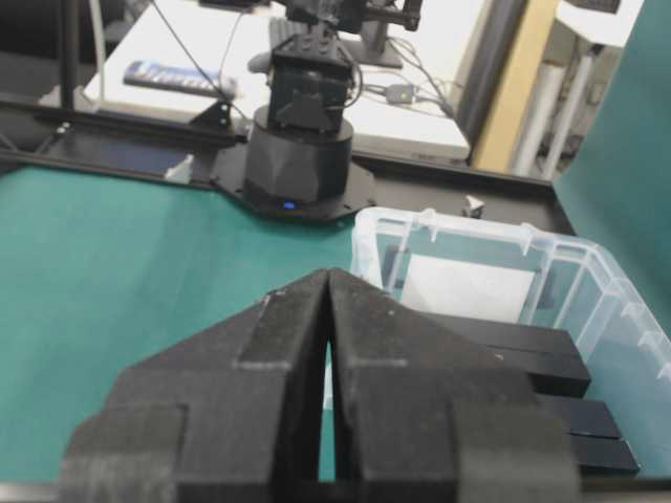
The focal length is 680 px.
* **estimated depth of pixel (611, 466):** 36.1 centimetres.
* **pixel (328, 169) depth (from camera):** 67.6 centimetres.
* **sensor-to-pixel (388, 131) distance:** 101.9 centimetres.
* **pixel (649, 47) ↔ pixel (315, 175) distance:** 32.4 centimetres.
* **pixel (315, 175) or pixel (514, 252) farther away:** Pixel (315, 175).
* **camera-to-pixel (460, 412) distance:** 7.9 centimetres.
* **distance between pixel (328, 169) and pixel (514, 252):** 25.2 centimetres.
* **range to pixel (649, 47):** 60.6 centimetres.
